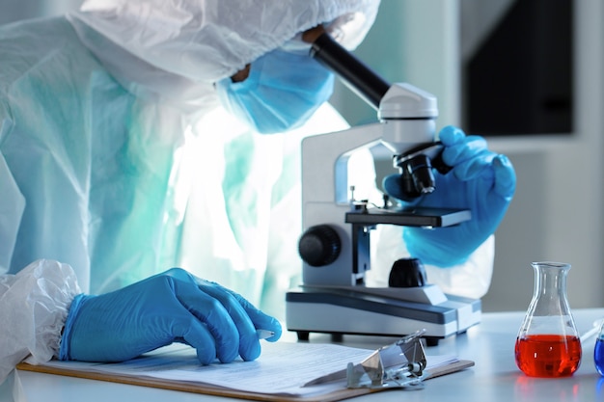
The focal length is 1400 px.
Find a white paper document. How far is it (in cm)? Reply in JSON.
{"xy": [245, 374], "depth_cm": 105.3}
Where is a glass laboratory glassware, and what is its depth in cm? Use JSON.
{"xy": [548, 327], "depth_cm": 104.6}
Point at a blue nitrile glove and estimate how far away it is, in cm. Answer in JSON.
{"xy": [165, 320], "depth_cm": 108.4}
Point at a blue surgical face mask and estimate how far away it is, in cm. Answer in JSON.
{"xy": [278, 92], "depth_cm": 142.7}
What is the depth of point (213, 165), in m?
1.517
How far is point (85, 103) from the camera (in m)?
1.352
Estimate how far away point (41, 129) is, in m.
1.287
